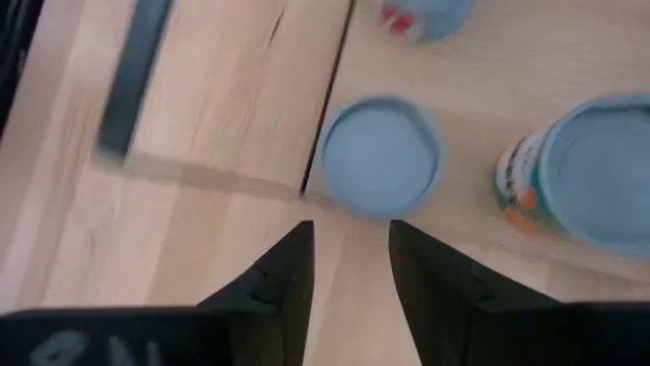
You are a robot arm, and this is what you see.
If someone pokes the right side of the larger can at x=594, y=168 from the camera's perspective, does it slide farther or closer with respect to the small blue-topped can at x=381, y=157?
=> closer
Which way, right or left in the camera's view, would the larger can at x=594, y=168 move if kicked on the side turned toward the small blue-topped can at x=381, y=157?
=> right
